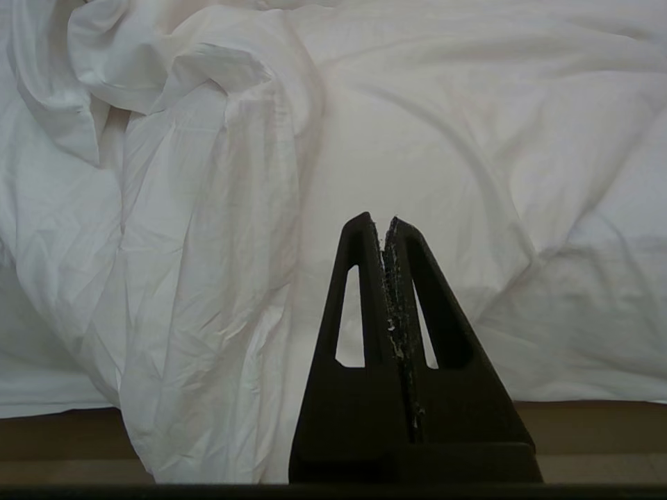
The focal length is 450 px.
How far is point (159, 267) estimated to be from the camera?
0.330 metres

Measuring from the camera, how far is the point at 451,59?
0.444 metres

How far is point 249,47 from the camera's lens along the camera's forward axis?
0.338 m

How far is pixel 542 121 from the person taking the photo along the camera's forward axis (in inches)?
16.25

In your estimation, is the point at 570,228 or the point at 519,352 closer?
the point at 570,228

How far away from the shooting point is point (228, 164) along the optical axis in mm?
305

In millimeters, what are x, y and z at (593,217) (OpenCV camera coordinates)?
(241, -30, 406)

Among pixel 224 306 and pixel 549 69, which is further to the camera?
pixel 549 69

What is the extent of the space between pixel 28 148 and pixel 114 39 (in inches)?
5.34

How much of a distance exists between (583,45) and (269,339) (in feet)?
1.471

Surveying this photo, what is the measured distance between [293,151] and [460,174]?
147mm

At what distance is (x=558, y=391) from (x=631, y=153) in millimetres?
278

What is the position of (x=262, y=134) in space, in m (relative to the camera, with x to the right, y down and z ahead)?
(-0.048, -0.078, 0.306)

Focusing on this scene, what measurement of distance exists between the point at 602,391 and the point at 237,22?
561mm

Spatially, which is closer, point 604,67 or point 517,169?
point 517,169

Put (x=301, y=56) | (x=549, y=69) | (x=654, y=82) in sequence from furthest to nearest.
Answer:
(x=654, y=82), (x=549, y=69), (x=301, y=56)

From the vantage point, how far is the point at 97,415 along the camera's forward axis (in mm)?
870

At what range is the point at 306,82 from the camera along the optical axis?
348 mm

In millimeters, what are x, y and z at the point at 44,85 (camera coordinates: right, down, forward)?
(-243, -138, 386)

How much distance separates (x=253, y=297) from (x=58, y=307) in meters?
0.179

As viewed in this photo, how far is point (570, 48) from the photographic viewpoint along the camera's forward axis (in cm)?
46.6

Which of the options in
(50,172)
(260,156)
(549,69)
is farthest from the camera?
(549,69)

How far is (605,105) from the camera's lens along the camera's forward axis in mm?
439
